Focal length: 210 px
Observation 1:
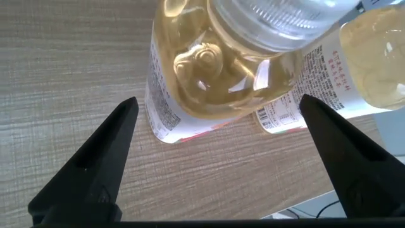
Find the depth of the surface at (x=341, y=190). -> 8.4 cm.
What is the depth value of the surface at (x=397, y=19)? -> 11.5 cm.
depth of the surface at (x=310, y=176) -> 25.7 cm.
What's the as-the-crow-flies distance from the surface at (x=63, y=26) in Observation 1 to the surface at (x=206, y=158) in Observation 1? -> 19.9 cm.
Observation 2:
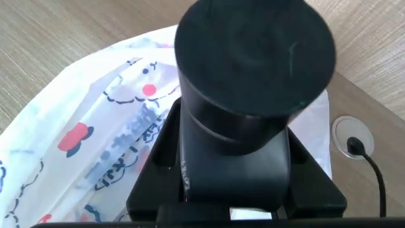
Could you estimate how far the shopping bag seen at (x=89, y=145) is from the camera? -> 18.7 cm.
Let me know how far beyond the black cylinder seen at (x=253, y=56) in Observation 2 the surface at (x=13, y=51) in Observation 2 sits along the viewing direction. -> 20.0 cm.
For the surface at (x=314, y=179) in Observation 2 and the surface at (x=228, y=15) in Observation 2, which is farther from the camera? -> The surface at (x=314, y=179) in Observation 2.
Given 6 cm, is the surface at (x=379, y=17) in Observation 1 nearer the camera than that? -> No.
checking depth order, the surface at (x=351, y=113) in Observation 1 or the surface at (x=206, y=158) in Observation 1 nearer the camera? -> The surface at (x=351, y=113) in Observation 1.
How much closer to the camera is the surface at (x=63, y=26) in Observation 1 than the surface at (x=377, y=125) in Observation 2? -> 7.7 cm.
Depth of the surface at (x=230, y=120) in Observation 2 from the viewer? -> 4.5 cm.
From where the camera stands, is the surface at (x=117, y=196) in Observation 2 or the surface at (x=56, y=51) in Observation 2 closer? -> The surface at (x=117, y=196) in Observation 2.
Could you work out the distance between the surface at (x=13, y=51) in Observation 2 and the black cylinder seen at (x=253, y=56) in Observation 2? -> 31.7 cm.
